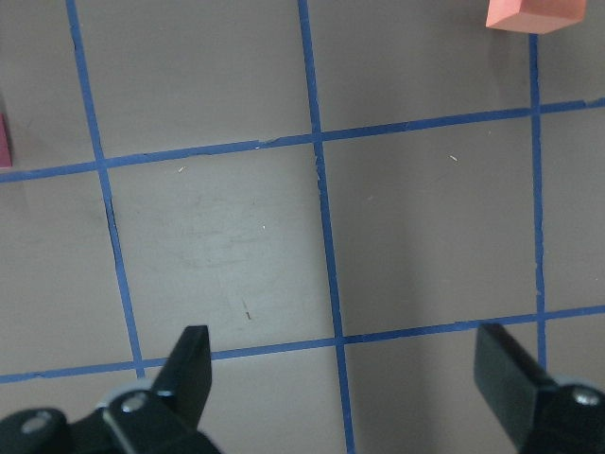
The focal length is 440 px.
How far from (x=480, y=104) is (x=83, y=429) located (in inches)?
18.96

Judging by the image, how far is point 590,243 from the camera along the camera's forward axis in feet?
1.658

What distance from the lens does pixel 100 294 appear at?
20.08 inches

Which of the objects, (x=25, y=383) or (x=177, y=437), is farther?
(x=25, y=383)

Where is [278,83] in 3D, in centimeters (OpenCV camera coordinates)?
(-3.4, -15.2, 47.4)

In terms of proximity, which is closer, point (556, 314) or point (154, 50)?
point (154, 50)

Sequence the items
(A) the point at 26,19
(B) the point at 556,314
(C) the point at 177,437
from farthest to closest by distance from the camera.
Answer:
(B) the point at 556,314
(A) the point at 26,19
(C) the point at 177,437

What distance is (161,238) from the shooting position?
50.0 centimetres

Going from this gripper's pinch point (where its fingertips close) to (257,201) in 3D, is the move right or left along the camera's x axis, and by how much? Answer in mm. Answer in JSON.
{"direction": "left", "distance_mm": 70}

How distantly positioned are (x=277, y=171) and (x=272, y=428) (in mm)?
312

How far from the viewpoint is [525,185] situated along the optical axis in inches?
19.44

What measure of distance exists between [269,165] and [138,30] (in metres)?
0.196

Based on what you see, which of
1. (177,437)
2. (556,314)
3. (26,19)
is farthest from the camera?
(556,314)

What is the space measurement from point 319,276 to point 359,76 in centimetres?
22.6

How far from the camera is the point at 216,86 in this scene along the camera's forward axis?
474mm

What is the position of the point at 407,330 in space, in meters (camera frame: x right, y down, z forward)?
(0.115, 0.124, 0.520)

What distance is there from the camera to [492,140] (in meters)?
0.485

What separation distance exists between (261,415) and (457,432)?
24.1 centimetres

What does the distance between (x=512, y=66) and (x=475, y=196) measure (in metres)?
0.143

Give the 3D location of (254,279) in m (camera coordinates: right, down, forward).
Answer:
(-0.064, 0.062, 0.509)

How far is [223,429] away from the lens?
539mm

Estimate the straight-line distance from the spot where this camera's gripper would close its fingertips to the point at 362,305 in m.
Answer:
0.363

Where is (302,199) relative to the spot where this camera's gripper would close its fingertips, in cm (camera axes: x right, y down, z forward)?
(-2.0, -6.8, 33.5)

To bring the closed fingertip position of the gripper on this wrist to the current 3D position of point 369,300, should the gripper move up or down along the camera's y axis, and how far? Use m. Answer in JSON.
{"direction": "down", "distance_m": 0.049}

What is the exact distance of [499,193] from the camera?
1.624ft

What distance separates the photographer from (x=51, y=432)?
0.090 m

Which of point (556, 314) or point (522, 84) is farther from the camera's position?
point (556, 314)
